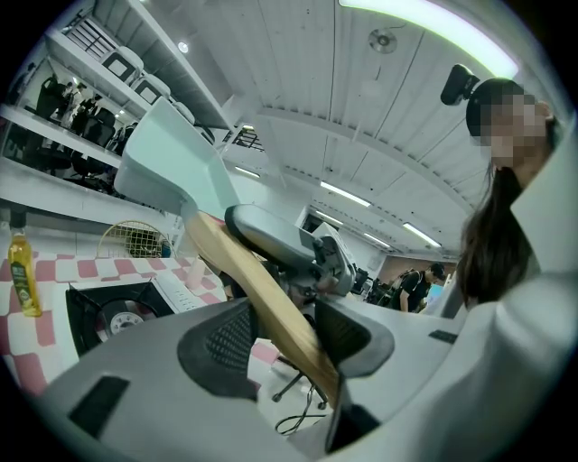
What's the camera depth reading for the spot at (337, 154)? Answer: 2.36 m
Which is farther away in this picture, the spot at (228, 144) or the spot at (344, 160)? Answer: The spot at (344, 160)
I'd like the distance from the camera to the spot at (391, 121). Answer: 1.18 m
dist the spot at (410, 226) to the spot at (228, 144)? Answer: 3.77 m
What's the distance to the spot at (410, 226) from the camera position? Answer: 2.51 m
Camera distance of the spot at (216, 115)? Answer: 1.03 m
